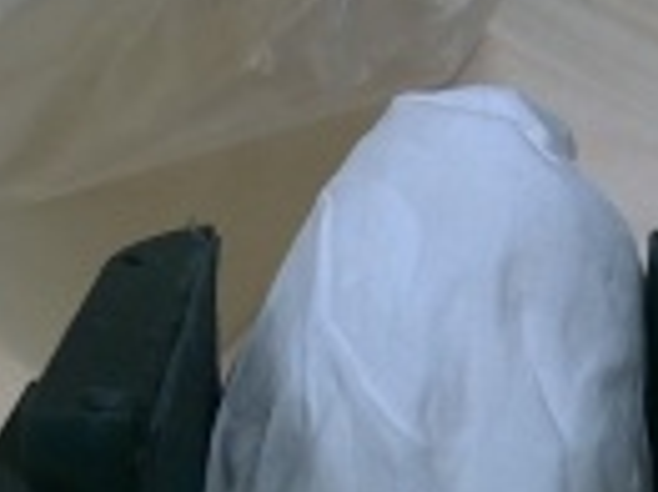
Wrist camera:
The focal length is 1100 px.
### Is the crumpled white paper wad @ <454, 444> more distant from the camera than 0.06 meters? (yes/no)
Yes

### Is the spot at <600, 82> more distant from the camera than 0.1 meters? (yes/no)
Yes

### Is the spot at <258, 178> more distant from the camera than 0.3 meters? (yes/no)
No

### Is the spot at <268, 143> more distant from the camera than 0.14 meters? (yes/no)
Yes

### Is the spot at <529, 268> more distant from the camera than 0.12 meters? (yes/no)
No

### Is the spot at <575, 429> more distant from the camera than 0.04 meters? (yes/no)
Yes

